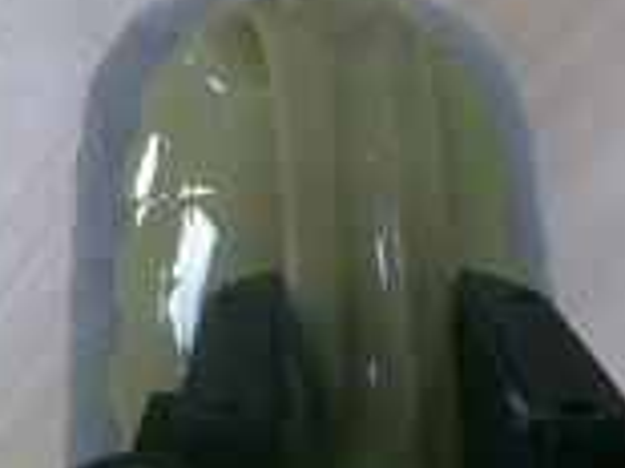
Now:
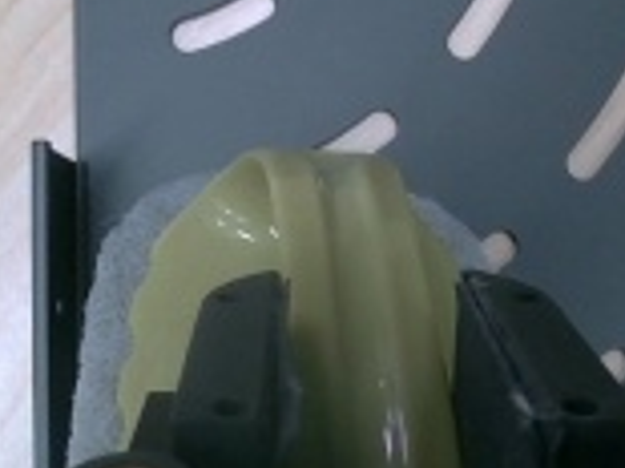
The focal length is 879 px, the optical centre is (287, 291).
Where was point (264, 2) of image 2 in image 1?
out of view
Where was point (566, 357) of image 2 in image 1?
on the gripper
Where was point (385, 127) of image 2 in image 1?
out of view
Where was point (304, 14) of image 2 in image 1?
out of view
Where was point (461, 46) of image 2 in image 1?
out of view
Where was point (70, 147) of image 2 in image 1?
out of view
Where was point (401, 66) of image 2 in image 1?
out of view
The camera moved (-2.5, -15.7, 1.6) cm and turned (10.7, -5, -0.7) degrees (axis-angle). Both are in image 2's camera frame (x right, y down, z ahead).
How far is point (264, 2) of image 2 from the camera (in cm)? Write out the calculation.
Same point in image 1: out of view, so can't triangulate
Estimated depth ≈ 20.7 cm
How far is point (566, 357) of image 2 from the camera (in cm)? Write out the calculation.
Same point in image 1: it moves with the camera, so can't triangulate
Estimated depth ≈ 8.6 cm
